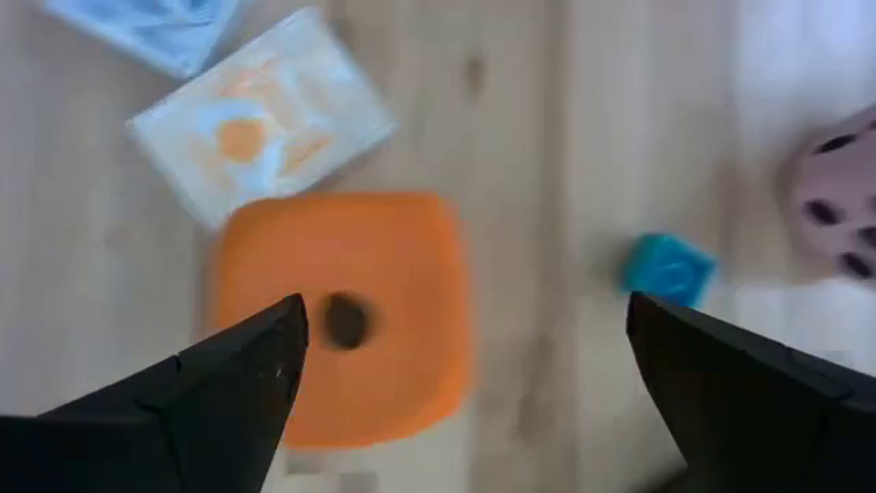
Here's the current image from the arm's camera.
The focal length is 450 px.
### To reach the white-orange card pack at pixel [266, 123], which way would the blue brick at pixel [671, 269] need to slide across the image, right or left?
Left

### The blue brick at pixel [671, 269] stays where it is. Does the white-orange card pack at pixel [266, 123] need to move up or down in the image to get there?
Down

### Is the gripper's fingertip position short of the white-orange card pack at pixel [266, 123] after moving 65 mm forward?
Yes

